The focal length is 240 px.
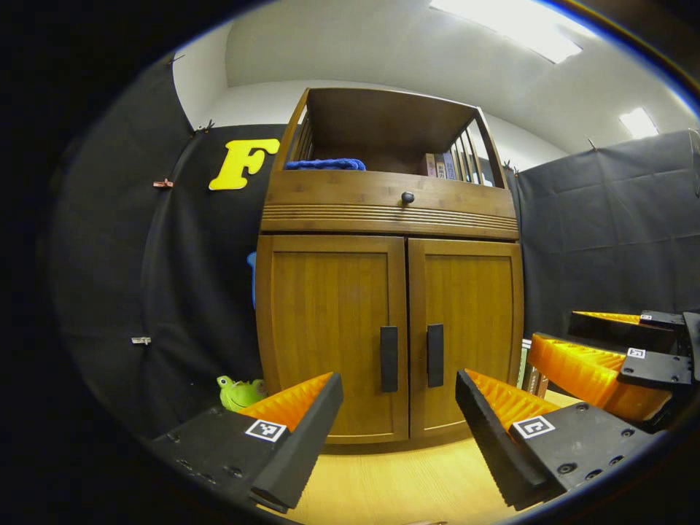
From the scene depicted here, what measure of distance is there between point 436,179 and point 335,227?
0.25 metres

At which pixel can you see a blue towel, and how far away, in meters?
(324,165), 0.507 meters

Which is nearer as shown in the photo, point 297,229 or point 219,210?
point 297,229

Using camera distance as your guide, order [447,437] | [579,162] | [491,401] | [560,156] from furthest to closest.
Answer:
[560,156] > [579,162] > [447,437] > [491,401]

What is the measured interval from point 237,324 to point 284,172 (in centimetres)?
67.7

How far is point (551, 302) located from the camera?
2.919 ft

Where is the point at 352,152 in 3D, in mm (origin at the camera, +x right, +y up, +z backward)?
(-8, 524, -890)

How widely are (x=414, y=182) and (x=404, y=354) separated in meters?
0.40

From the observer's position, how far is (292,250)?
42.8 centimetres

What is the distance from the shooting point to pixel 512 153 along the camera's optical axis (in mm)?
1496

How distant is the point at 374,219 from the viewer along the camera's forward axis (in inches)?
17.21

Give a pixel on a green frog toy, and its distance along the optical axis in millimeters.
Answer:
(240, 392), 465 millimeters

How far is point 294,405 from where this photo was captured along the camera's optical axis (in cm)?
10.2

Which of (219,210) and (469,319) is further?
(219,210)

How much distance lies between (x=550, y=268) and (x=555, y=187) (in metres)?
0.57

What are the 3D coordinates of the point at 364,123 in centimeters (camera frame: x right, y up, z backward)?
(2.9, 59.4, -73.9)

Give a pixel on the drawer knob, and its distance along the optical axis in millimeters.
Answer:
(407, 197), 430 millimeters

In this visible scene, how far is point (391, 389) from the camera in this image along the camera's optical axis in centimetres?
37.3

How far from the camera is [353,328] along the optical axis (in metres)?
0.41

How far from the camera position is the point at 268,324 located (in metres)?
0.41
